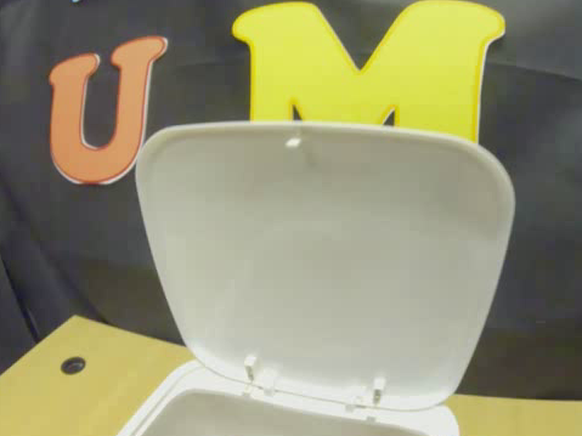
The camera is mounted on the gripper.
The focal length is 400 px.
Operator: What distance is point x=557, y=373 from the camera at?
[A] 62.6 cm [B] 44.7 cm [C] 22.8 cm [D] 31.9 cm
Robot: [B] 44.7 cm
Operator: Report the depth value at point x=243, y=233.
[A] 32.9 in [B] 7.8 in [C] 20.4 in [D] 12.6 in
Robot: [B] 7.8 in
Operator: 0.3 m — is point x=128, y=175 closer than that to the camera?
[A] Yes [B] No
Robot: [B] No
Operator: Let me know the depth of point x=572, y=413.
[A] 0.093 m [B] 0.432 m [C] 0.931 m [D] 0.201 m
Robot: [B] 0.432 m
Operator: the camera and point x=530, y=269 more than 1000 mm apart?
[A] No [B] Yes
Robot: [A] No
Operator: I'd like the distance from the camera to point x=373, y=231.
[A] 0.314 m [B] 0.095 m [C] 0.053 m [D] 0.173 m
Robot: [D] 0.173 m
